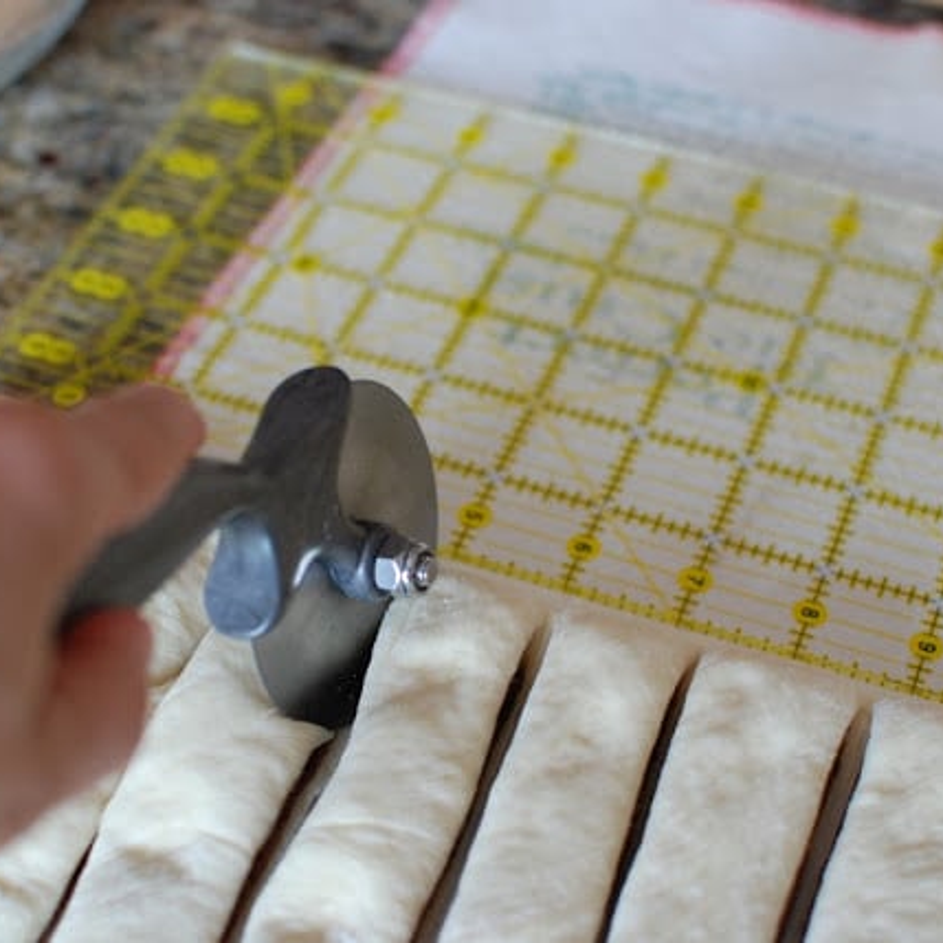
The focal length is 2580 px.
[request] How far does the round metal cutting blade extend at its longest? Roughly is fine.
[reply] 7 centimetres
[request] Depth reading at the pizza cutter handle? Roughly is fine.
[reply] 46 centimetres
